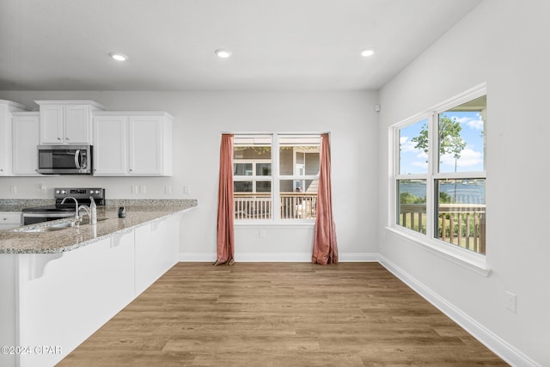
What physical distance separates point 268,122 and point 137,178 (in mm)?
2167

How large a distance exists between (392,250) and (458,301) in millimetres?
1357

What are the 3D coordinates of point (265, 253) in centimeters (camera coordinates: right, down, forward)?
(-15, 108, 427)

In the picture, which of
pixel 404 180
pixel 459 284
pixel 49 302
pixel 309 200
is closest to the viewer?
pixel 49 302

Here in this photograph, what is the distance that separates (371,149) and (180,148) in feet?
9.68

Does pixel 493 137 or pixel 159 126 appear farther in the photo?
pixel 159 126

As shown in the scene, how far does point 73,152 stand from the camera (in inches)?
148

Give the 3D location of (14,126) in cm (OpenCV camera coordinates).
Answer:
(-359, -78, 379)

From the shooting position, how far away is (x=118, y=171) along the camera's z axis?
12.7 feet

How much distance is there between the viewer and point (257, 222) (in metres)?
4.36

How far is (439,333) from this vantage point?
7.36ft

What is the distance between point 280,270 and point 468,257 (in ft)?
7.34

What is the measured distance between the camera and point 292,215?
4508 mm

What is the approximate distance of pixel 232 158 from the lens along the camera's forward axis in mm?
4293

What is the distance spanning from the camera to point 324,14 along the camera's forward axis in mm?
2312

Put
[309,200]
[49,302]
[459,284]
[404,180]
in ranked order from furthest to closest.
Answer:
[309,200]
[404,180]
[459,284]
[49,302]

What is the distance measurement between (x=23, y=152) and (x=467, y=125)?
17.7 ft

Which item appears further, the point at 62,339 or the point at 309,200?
the point at 309,200

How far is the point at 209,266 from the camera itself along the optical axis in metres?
4.04

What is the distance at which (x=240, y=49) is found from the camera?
115 inches

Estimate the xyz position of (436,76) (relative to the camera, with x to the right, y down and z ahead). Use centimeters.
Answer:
(161, -107, 275)

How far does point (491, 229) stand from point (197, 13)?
2898 millimetres

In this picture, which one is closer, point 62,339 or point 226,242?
point 62,339
